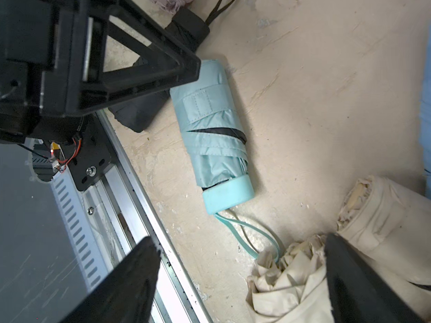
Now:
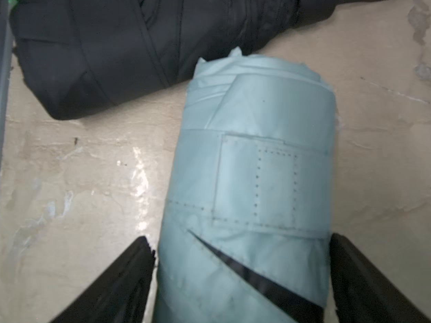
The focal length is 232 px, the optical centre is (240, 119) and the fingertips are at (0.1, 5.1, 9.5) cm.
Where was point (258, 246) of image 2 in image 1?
[205, 121]
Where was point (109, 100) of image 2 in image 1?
[150, 115]
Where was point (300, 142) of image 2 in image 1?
[206, 85]
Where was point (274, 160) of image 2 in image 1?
[199, 96]
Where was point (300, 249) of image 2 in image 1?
[217, 115]
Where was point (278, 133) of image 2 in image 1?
[197, 87]
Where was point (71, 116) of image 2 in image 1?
[142, 128]
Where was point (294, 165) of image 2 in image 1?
[205, 93]
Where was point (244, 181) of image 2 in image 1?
[193, 107]
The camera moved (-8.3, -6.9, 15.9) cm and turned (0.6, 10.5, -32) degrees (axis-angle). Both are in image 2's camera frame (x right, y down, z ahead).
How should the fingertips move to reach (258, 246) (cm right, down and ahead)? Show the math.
In image 1: (205, 121)
Lens distortion: small
With the camera's turn undone = (205, 121) rotated by (-0.6, -10.5, 32) degrees = (166, 92)
Parallax in y = 92 - 246 = -154 px
Pixels from centre = 92 - 119 = -27 px
Depth = (focal length × move down - pixels from centre × move ahead) / parallax = (232 × (-6.9) - (-27) × 15.9) / (-154) = (-1600.8 - (-429.3)) / (-154) = -1171.5 / (-154) = 7.6 cm
Right of the camera ≈ 0.6 cm
Down from the camera ≈ 3.9 cm
Offset = (right, down, depth) - fingertips = (0.6, 3.9, 7.6) - (0.1, 5.1, 9.5) = (0.5, -1.2, -1.9) cm
Would closing now pinch that exact spot? no
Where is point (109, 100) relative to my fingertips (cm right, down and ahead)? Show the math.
In image 1: (150, 115)
Lens distortion: small, but non-square pixels can throw off triangulation
Depth ≈ 11.4 cm
Right of the camera = (x - centre x) × depth / focal length = (109 - 240) × 11.4 / 232 = -6.4 cm
Down from the camera = (y - centre y) × depth / focal length = (100 - 119) × 11.4 / 232 = -0.9 cm
Offset = (right, down, depth) - fingertips = (-6.4, -0.9, 11.4) - (0.1, 5.1, 9.5) = (-6.5, -6.0, 1.9) cm
Would closing now pinch that exact spot? no
